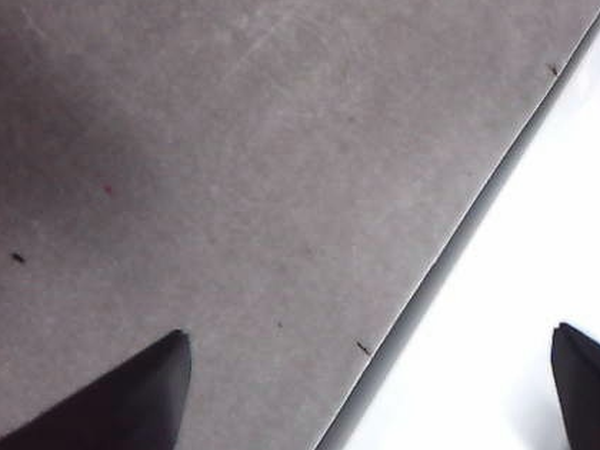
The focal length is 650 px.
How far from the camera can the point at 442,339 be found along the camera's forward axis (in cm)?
33.9

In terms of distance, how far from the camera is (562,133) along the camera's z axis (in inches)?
15.29

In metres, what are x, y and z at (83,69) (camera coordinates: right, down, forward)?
(-0.091, -0.067, 0.287)

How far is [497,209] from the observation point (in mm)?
363

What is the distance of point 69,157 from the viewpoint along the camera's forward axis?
281 mm

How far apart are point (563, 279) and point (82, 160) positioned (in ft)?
0.887

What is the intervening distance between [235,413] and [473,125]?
0.663ft

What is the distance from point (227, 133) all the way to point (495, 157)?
15.9cm

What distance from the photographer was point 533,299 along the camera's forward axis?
365mm

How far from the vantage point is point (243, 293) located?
30.3 centimetres

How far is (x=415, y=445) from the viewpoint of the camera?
0.326 metres

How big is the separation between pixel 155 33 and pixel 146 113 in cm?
3.8

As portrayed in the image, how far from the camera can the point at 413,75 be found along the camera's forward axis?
353 mm

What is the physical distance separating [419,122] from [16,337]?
0.710 feet

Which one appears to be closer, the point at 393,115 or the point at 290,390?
the point at 290,390

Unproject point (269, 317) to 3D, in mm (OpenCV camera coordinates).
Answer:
(-14, 43, 306)

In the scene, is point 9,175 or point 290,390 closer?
point 9,175

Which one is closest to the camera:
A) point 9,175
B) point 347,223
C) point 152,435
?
point 152,435

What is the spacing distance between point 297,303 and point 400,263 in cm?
6.0

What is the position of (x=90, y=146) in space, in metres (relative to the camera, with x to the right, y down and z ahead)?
(-0.087, -0.033, 0.284)

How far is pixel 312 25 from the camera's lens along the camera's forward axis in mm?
332

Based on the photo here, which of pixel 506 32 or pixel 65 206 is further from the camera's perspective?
pixel 506 32

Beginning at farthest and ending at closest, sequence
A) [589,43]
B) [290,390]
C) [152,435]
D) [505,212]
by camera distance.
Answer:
1. [589,43]
2. [505,212]
3. [290,390]
4. [152,435]
